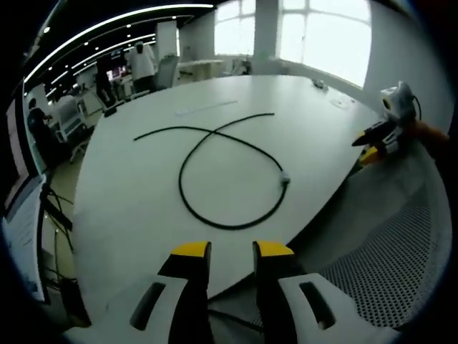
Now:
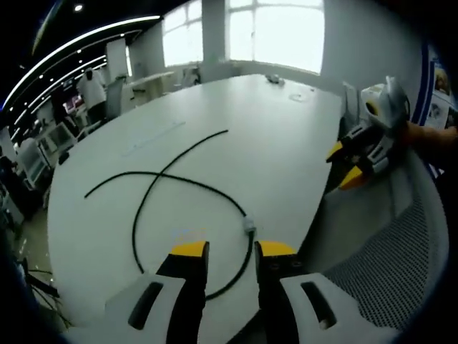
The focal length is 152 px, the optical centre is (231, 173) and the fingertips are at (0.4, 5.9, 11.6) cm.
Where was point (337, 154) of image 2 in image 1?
[360, 140]
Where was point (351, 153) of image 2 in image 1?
[371, 142]
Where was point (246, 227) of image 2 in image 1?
[282, 178]
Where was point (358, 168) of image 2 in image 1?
[374, 148]
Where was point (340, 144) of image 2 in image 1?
[364, 132]
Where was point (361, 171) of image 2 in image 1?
[377, 149]
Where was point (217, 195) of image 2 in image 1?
[261, 154]
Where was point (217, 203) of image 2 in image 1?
[259, 160]
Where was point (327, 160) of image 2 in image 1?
[352, 144]
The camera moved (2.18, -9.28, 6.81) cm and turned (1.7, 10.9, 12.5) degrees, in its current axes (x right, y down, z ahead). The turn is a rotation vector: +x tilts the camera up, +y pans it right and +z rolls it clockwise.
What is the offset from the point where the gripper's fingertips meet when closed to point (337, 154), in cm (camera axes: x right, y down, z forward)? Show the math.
In image 1: (360, 140)
Lens distortion: too large to triangulate
Depth: about 23.6 cm
Right of the camera: about 20.2 cm
Down from the camera: about -3.7 cm
Offset = (right, down, depth) - fingertips = (20.2, -3.7, 23.6) - (0.4, 5.9, 11.6) = (19.8, -9.6, 12.0) cm
Would the fingertips close on that exact spot? no
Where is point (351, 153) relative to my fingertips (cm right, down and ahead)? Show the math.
In image 1: (371, 142)
Lens distortion: too large to triangulate
Depth: about 21.8 cm
Right of the camera: about 22.4 cm
Down from the camera: about -3.8 cm
Offset = (right, down, depth) - fingertips = (22.4, -3.8, 21.8) - (0.4, 5.9, 11.6) = (22.0, -9.7, 10.2) cm
Would the fingertips close on that exact spot? no
